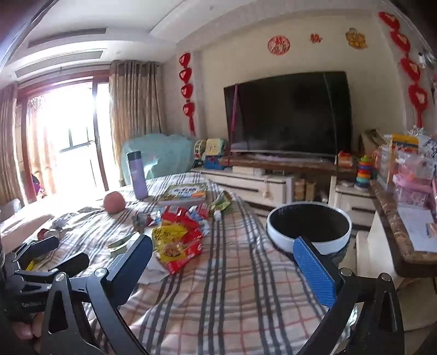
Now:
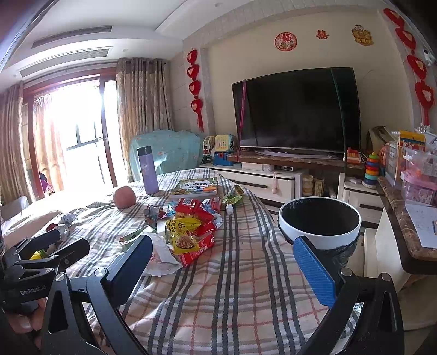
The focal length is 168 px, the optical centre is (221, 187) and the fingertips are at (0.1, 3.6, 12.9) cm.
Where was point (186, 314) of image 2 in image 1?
[173, 322]
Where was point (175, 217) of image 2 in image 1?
[162, 224]
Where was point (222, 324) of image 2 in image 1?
[208, 332]
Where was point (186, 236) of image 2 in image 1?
[172, 244]
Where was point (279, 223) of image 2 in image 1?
[267, 229]
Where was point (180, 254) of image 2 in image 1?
[167, 261]
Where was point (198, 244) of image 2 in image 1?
[184, 252]
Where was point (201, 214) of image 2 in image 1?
[187, 222]
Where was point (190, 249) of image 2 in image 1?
[176, 257]
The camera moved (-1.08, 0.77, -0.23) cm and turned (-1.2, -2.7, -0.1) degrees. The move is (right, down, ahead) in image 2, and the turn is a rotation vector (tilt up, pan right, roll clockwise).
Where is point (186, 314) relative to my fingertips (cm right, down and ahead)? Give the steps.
In image 1: (173, 322)
Lens distortion: too large to triangulate
Depth by eye ≈ 17.1 cm
Right of the camera ≈ -4.6 cm
Down from the camera ≈ 16.8 cm
From the fingertips = (right, down, depth) - fingertips = (-4.6, 16.8, 17.1) - (0.1, 3.6, 12.9) = (-4.7, 13.2, 4.2) cm
Is that point where the fingertips would close? no
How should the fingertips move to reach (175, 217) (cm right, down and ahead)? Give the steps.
In image 1: (162, 224)
Lens distortion: small
Without the rotation = (162, 224) rotated by (1.2, 2.7, 0.1) degrees = (171, 220)
Shift in x = 171 - 175 = -4 px, too small to triangulate
Depth by eye ≈ 30.9 cm
Right of the camera ≈ -8.8 cm
Down from the camera ≈ 5.7 cm
From the fingertips = (right, down, depth) - fingertips = (-8.8, 5.7, 30.9) - (0.1, 3.6, 12.9) = (-8.9, 2.1, 18.0) cm
Is that point where the fingertips would close? no
